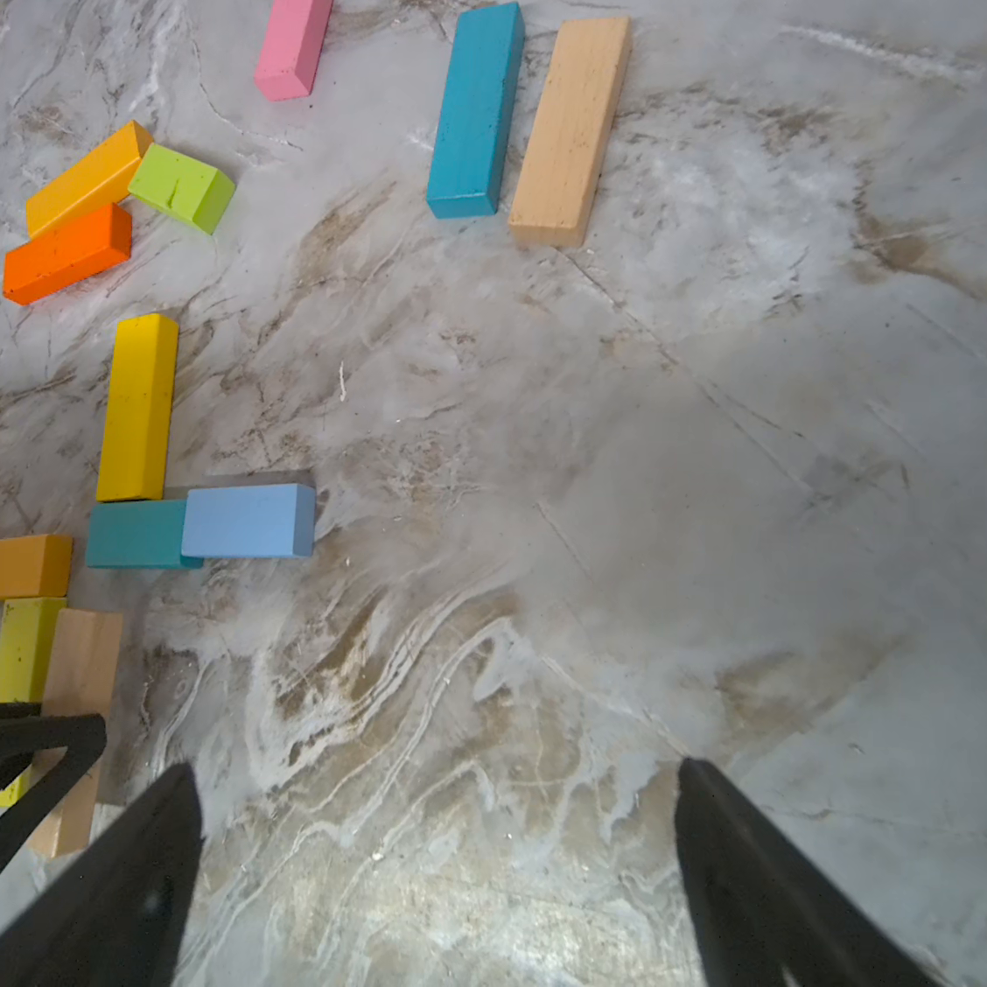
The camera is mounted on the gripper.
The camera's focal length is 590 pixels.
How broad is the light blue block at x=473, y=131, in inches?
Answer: 1.3 in.
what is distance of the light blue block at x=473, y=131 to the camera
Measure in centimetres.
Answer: 25.7 cm.
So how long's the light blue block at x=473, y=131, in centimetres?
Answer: 9.4 cm.
